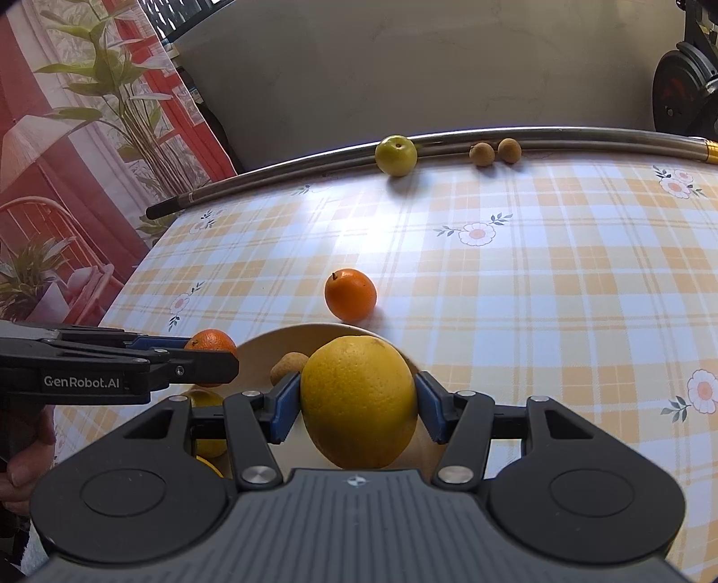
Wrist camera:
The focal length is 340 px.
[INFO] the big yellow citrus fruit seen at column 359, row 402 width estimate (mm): 46
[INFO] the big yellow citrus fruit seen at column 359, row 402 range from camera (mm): 109
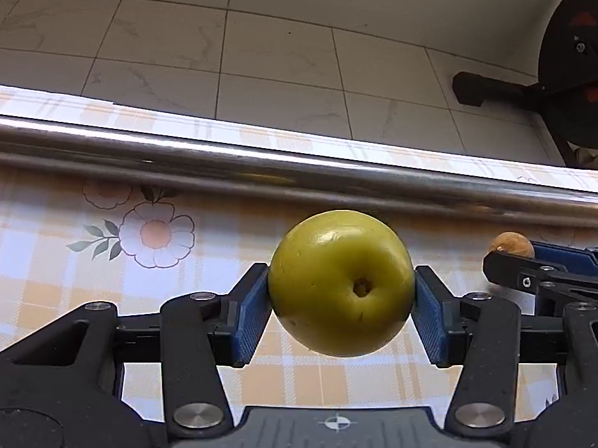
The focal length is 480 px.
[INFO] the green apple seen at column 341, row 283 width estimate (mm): 42
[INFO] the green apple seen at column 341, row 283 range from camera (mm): 128
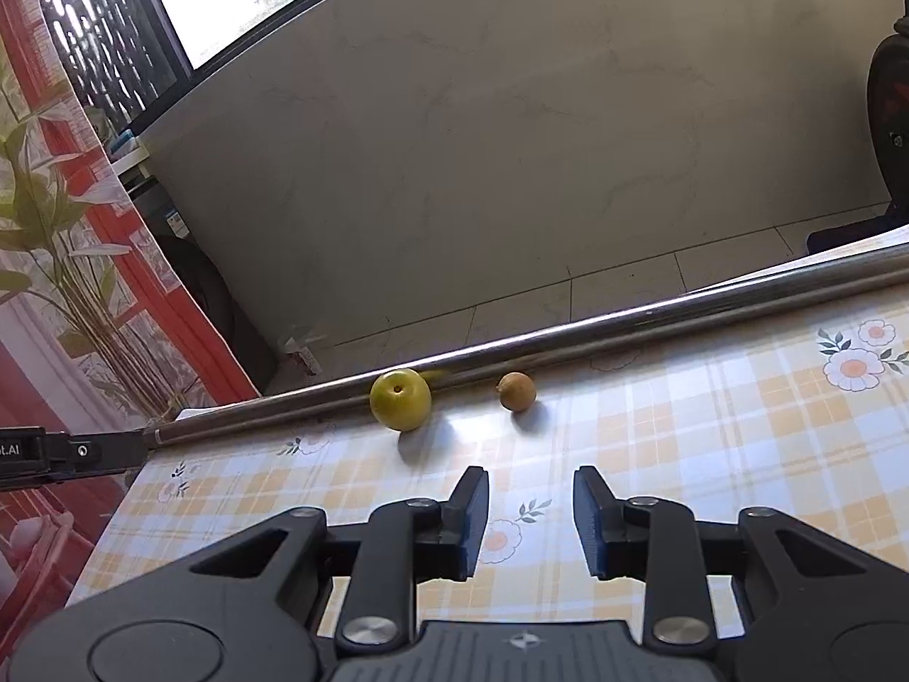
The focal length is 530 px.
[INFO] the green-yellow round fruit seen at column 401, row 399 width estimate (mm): 48
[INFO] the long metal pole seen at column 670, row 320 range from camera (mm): 363
